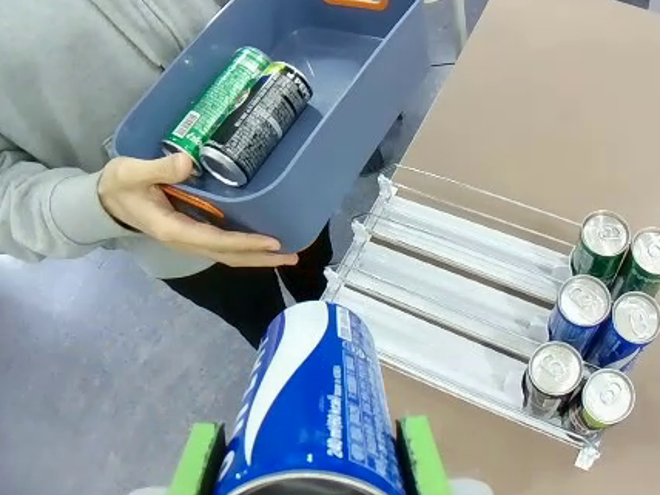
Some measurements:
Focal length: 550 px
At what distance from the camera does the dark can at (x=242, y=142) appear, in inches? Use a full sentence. Along the camera's viewing axis, the dark can at (x=242, y=142) is 18.8 inches out.
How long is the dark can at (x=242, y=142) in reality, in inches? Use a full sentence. The true length of the dark can at (x=242, y=142), not its pixel size, is 4.9 inches.
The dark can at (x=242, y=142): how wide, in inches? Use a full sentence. Measured across, the dark can at (x=242, y=142) comes to 1.9 inches.
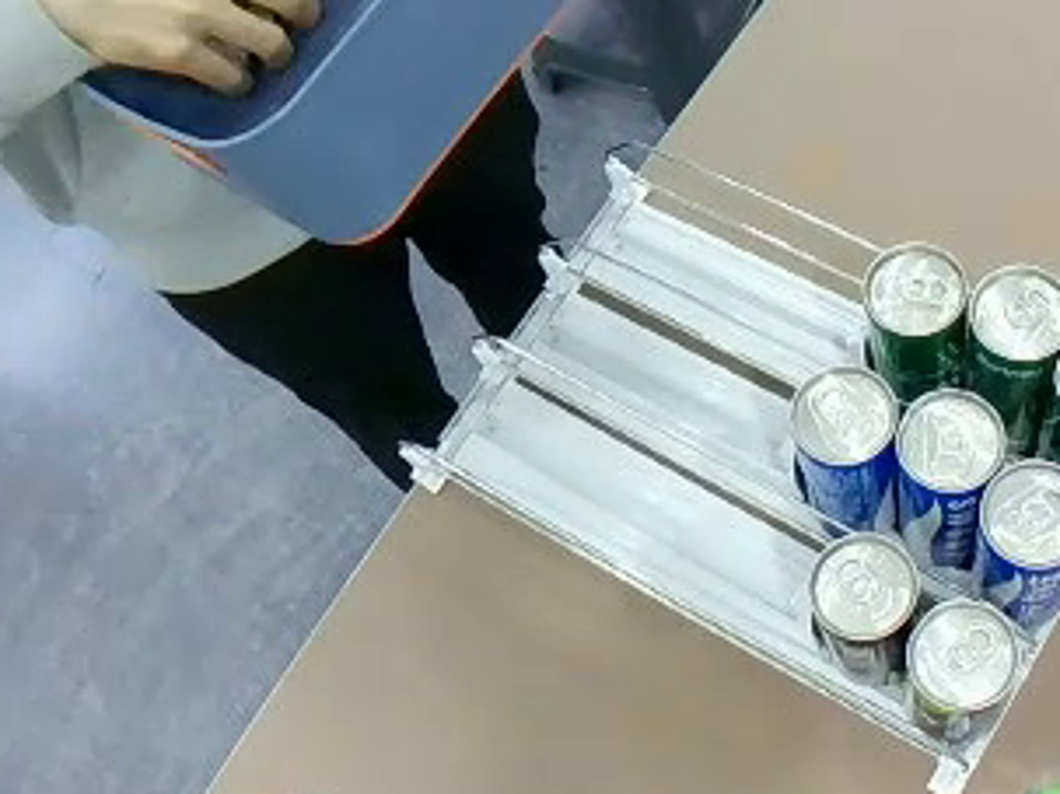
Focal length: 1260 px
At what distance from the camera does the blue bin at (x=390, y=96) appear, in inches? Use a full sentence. Along the camera's viewing axis, the blue bin at (x=390, y=96) is 21.0 inches out.
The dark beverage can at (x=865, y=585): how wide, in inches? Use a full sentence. Measured across, the dark beverage can at (x=865, y=585) comes to 1.8 inches.
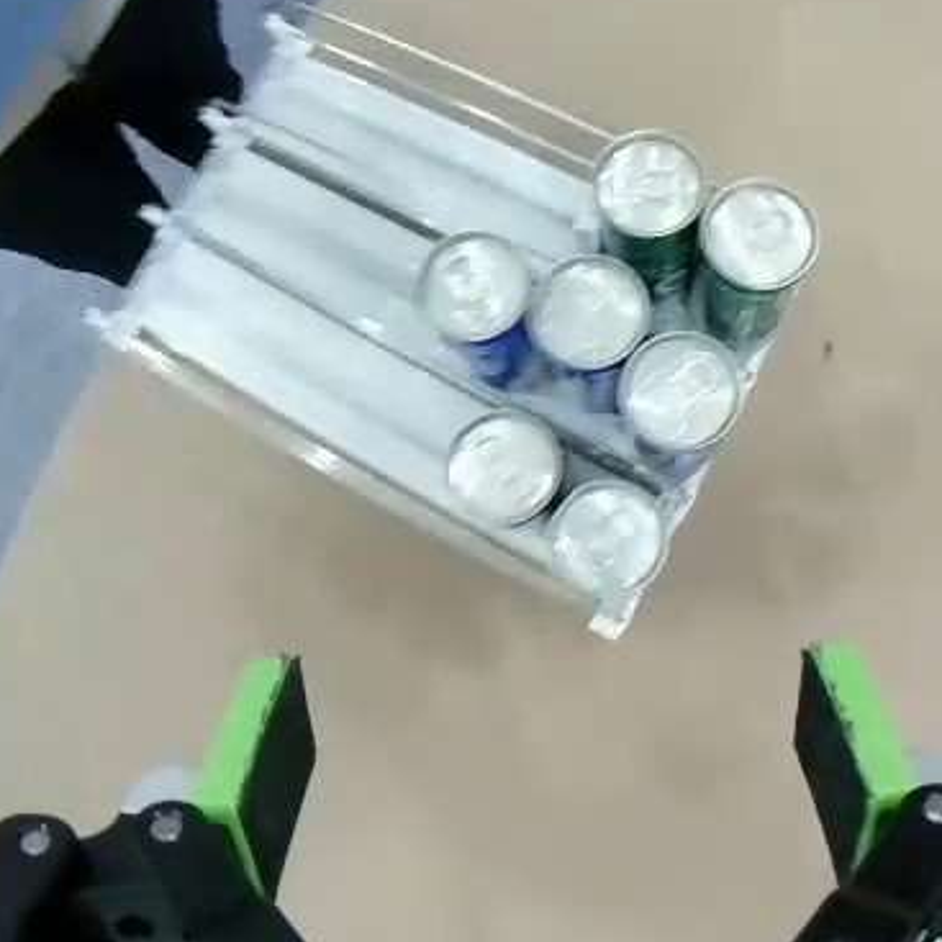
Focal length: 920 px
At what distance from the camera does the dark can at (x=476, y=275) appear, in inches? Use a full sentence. Along the camera's viewing axis, the dark can at (x=476, y=275) is 16.0 inches out.
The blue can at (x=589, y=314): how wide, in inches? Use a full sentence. Measured across, the blue can at (x=589, y=314) comes to 1.9 inches.
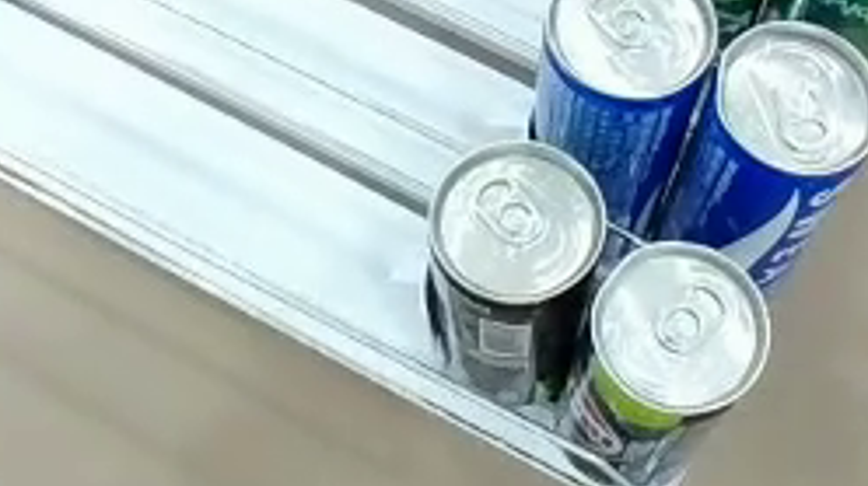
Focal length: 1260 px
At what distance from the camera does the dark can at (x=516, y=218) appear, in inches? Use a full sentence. Along the camera's viewing axis, the dark can at (x=516, y=218) is 14.3 inches out.
